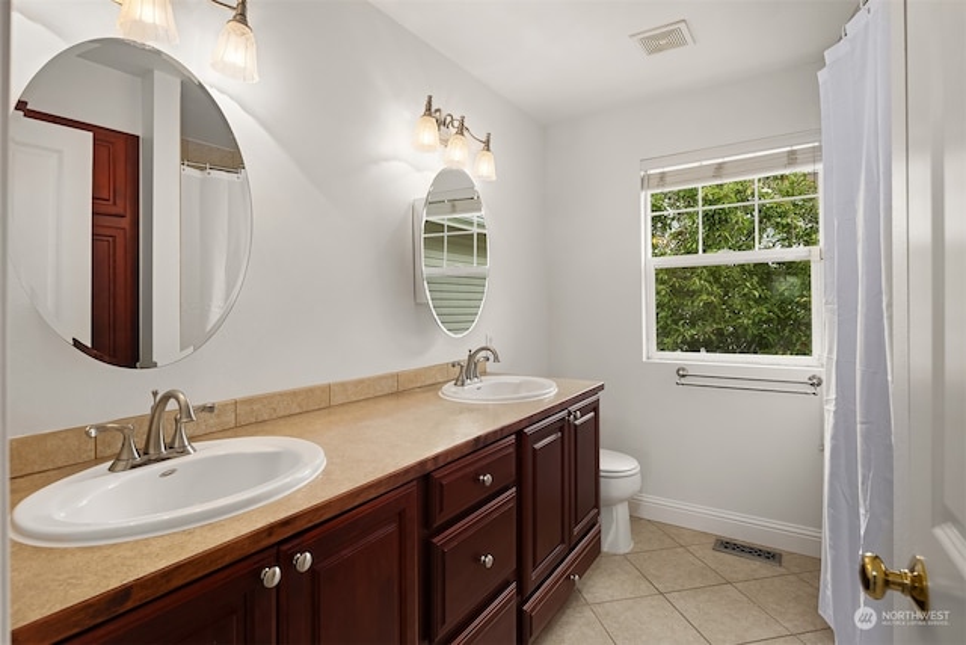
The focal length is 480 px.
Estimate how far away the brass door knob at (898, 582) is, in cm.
61.4
